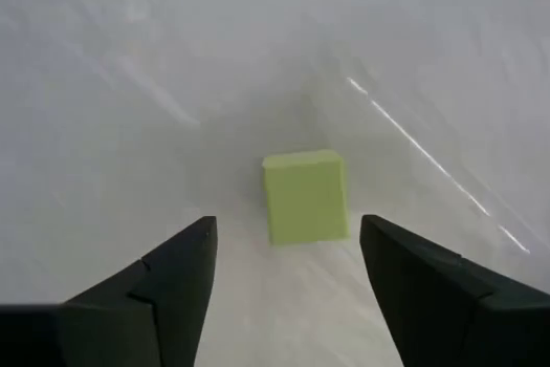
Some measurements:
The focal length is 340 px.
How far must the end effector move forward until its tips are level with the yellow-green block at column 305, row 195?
21 millimetres from the fingertips.

